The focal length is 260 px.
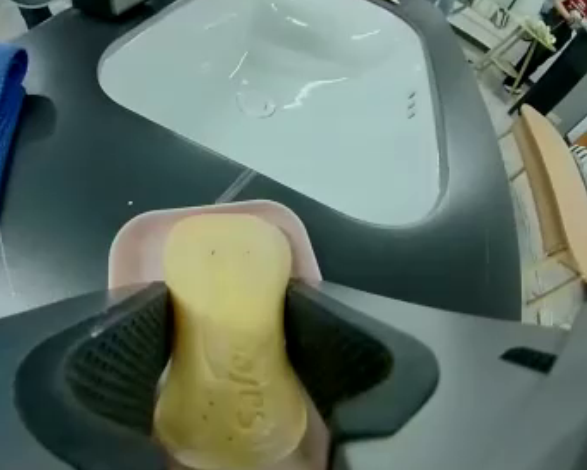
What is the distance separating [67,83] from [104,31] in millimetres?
81

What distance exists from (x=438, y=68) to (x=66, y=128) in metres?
0.441

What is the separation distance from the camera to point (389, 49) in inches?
12.20

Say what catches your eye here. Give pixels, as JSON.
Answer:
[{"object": "pink dish", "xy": [129, 233]}]

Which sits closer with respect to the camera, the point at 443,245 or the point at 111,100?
the point at 111,100

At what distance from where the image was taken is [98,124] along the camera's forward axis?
13.5 cm

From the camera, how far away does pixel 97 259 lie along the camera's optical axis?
4.68 inches

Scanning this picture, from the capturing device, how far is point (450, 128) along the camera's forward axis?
0.857 feet

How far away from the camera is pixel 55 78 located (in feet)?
0.421

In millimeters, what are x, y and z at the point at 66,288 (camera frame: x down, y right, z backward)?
(38, -118, -111)

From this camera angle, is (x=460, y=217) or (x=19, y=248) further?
(x=460, y=217)

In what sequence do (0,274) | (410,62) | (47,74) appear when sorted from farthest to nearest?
1. (410,62)
2. (47,74)
3. (0,274)

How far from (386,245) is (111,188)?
0.180 meters

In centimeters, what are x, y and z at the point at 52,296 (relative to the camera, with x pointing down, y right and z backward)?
(4.3, -12.3, -10.7)

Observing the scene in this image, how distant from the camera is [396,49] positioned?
0.310 m

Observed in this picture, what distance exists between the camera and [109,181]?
13.0 cm

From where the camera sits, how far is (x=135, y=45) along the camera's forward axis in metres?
0.164

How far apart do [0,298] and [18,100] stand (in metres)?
0.146
